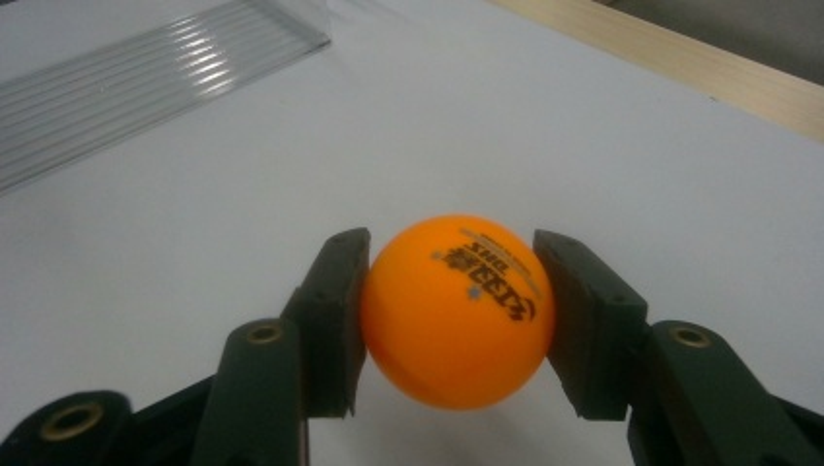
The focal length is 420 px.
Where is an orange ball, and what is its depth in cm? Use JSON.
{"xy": [455, 299], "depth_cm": 6.7}
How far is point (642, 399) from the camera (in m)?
0.066
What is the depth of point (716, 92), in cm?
25.9
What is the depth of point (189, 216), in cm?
18.1
